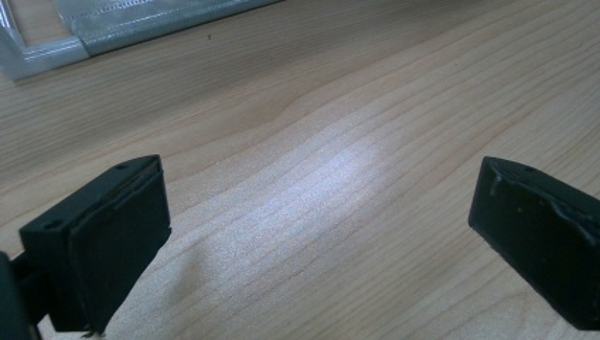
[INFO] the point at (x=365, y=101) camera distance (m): 0.166
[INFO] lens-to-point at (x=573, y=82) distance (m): 0.193
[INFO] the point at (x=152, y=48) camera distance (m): 0.167
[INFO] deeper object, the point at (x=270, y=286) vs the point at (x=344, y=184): point at (x=344, y=184)
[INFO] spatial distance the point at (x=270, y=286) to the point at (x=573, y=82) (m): 0.223
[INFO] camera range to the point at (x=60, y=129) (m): 0.138
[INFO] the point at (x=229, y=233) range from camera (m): 0.124
